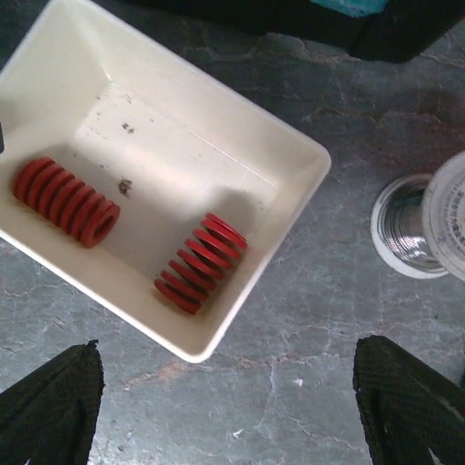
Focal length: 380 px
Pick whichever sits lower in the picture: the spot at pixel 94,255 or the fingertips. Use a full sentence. The fingertips are lower in the picture.
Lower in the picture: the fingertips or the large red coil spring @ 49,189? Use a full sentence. In the picture, the fingertips appear lower than the large red coil spring @ 49,189.
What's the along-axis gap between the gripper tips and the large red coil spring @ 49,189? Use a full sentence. Along the gripper's pointing direction, the large red coil spring @ 49,189 lies ahead of the fingertips by 11.9 cm.
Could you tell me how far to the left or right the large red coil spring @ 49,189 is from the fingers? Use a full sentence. The left-right offset of the large red coil spring @ 49,189 with respect to the end effector is 9.2 cm to the left.
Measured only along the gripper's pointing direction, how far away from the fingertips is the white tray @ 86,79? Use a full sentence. The forward distance from the fingertips along the gripper's axis to the white tray @ 86,79 is 15.7 cm.
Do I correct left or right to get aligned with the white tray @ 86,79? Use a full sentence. To line up with the white tray @ 86,79, the gripper must shift left.
